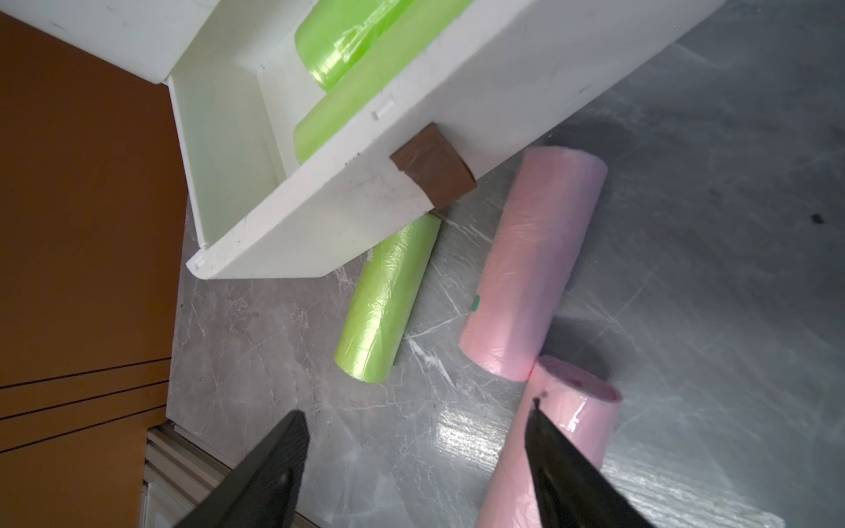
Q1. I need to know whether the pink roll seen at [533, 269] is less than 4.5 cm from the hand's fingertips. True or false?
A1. false

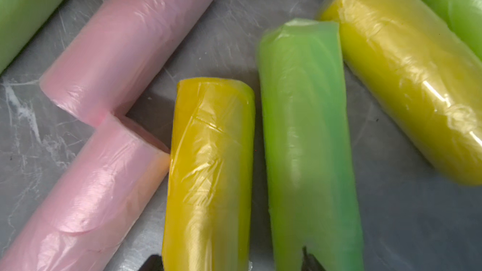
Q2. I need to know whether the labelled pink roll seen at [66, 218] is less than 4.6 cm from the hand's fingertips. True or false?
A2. false

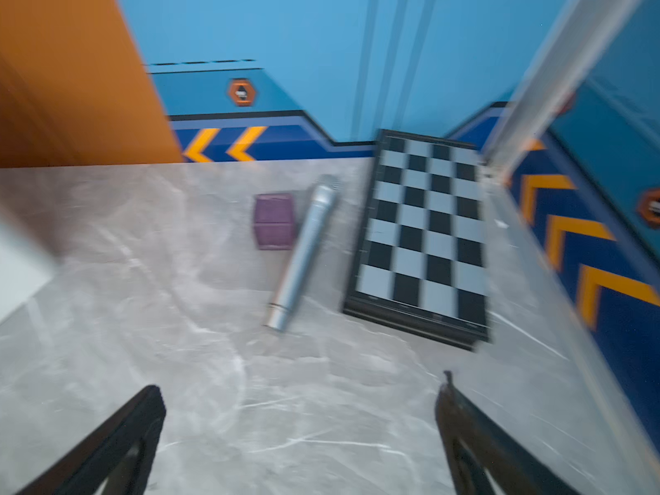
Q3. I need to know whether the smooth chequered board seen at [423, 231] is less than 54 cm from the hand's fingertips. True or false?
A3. true

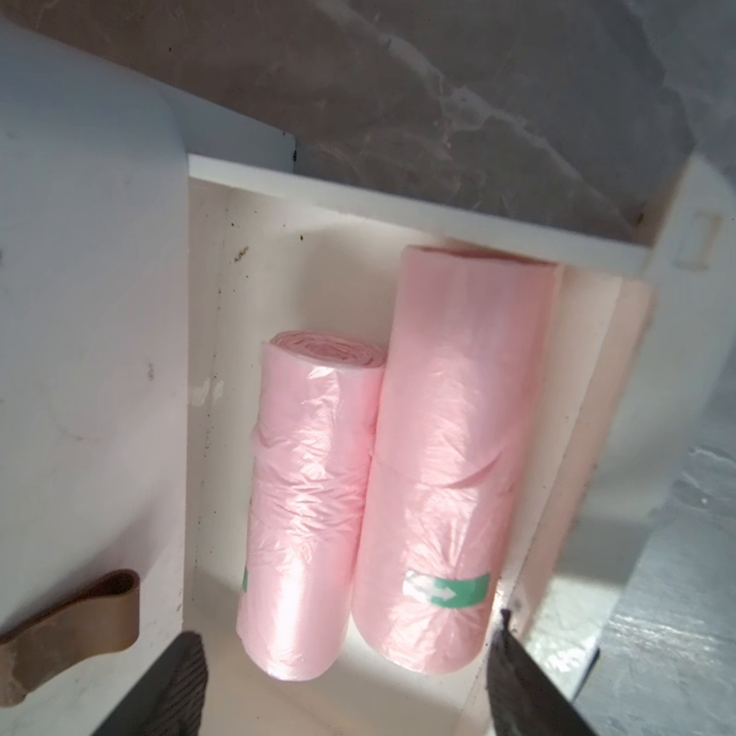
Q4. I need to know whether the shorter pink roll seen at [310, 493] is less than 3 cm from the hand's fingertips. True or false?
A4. false

